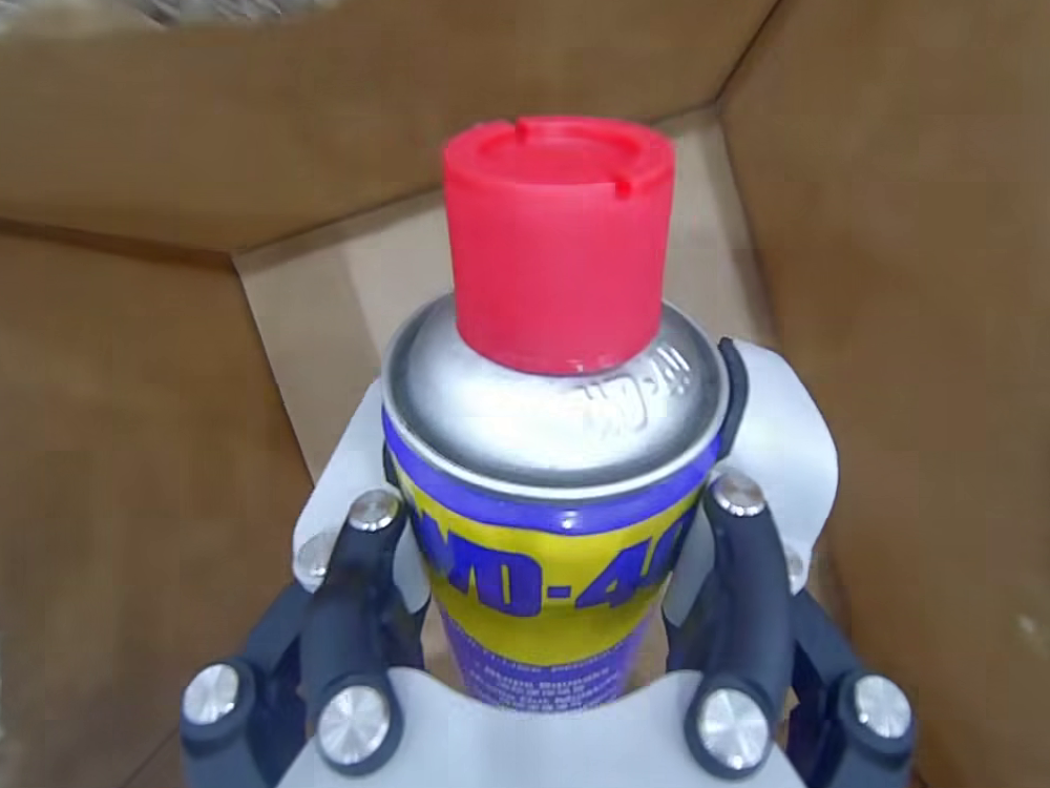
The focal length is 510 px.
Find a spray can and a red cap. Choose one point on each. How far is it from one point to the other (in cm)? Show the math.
Spray can: pixel (552, 406), depth ≈ 7.4 cm
Red cap: pixel (557, 205), depth ≈ 5.8 cm
Difference in the image plane ≈ 2.4 cm
Depth difference = 7.4 - 5.8 = 1.6 cm
Straight-line distance = sqrt(difference in the image plane^2 + depth difference^2) = sqrt(2.4^2 + 1.6^2) = 2.9 cm
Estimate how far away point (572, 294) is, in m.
0.06
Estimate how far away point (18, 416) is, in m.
0.11
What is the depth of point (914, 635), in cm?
17.1
